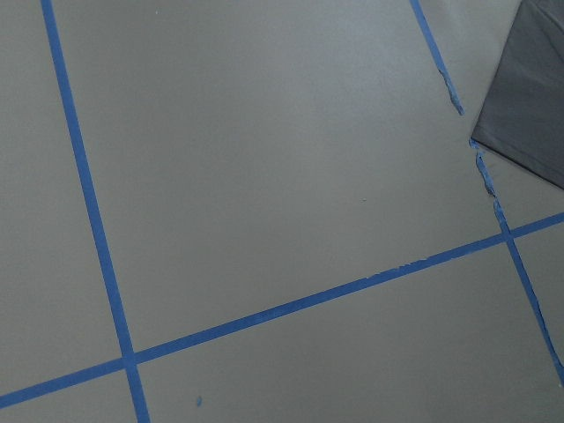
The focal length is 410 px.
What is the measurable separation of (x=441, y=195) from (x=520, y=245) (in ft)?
0.339

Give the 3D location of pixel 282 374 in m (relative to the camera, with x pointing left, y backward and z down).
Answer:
(0.000, -0.382, 0.150)

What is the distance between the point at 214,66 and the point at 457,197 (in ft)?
0.974

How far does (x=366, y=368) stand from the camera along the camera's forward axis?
1.295ft

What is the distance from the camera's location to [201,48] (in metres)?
0.436

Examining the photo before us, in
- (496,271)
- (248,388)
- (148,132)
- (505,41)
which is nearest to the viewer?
(248,388)

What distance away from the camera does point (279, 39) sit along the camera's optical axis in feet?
1.482

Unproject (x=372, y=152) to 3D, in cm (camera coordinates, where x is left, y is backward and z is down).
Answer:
(-9.7, -44.1, -6.7)

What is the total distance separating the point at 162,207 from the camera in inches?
15.59

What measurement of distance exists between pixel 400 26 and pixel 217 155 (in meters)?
0.267

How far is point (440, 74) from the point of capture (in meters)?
0.474

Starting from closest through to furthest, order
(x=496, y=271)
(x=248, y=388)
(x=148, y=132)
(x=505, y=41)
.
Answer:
(x=248, y=388) → (x=148, y=132) → (x=496, y=271) → (x=505, y=41)

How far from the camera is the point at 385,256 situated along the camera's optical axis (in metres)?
0.420

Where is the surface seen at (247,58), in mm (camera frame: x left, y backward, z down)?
(38, -441, -167)

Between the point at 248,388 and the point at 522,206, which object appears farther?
the point at 522,206

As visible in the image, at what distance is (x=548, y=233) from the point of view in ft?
1.491

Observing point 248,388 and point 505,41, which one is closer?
point 248,388

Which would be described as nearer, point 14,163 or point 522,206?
point 14,163

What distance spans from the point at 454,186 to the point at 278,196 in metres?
0.195

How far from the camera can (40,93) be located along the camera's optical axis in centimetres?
40.0

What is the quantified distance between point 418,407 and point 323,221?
0.201 m

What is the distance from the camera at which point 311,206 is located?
0.419 m

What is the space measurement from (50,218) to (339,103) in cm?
31.1
